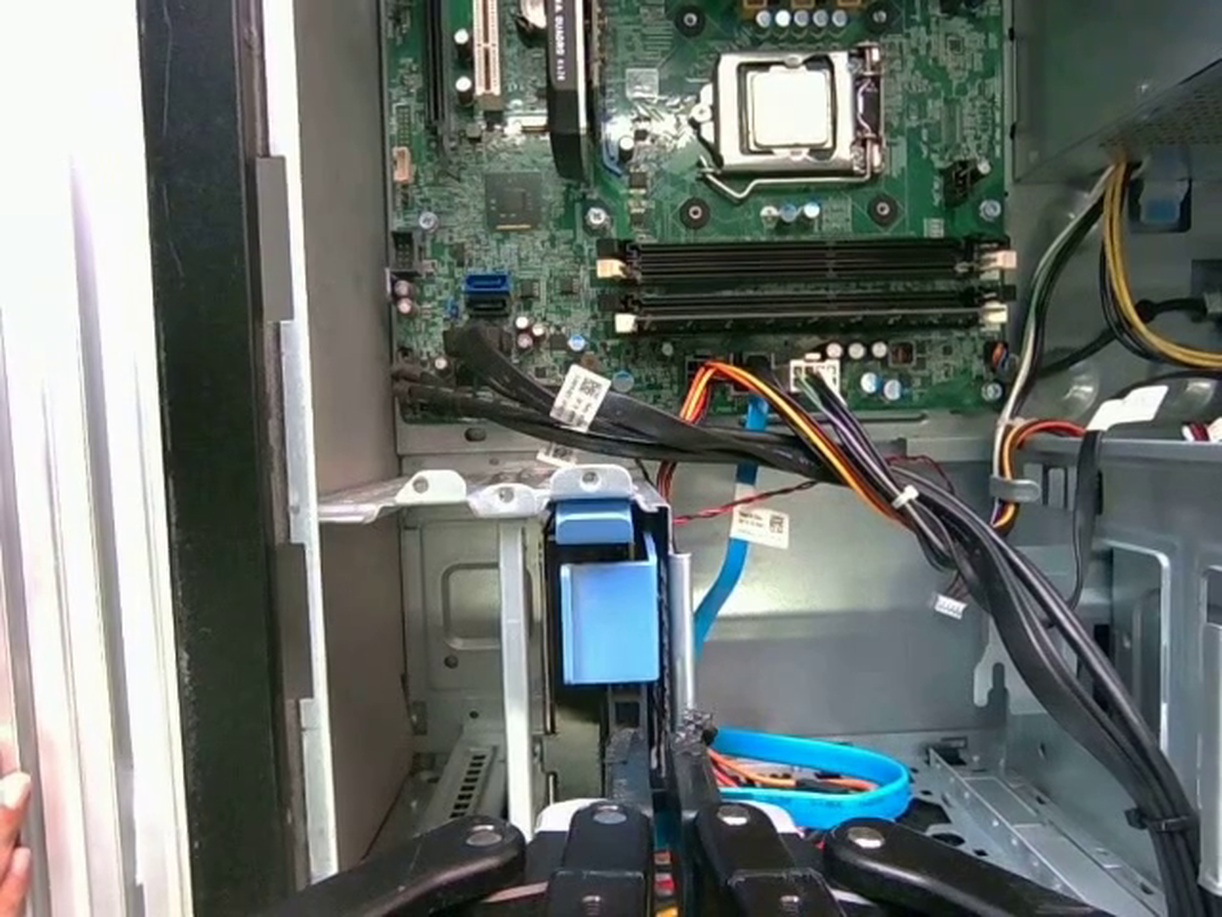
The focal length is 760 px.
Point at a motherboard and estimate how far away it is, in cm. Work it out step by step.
Pixel: (646, 190)
Endpoints: (390, 205), (1005, 205)
Apparent size = 1005 − 390 = 615 px
Physical size ≈ 24.3 cm
Distance from the camera = focal length × physical size ÷ apparent size = 760 × 24.3 ÷ 615 = 30.0 cm
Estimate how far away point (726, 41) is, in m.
0.295
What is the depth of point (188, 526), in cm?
14.4
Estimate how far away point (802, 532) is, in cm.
32.5
